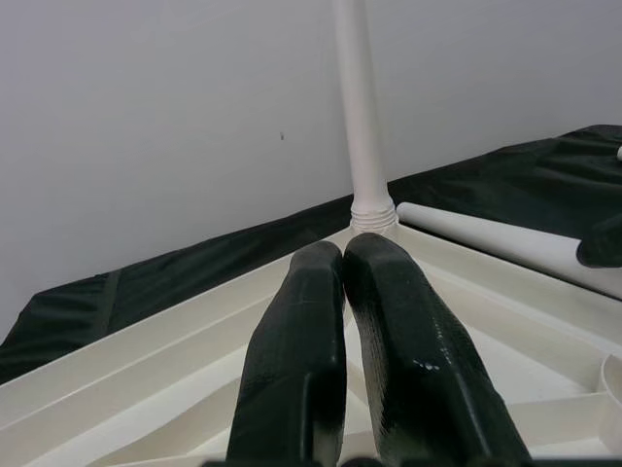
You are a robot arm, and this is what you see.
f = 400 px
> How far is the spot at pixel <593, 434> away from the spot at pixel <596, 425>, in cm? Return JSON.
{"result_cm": 0.4}
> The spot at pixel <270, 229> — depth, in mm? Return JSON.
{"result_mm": 554}
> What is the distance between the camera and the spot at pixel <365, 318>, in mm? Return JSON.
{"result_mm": 76}
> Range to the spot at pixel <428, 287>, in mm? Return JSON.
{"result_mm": 72}
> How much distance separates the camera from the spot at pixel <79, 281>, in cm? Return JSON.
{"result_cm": 54.2}
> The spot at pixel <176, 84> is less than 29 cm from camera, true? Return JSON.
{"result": false}
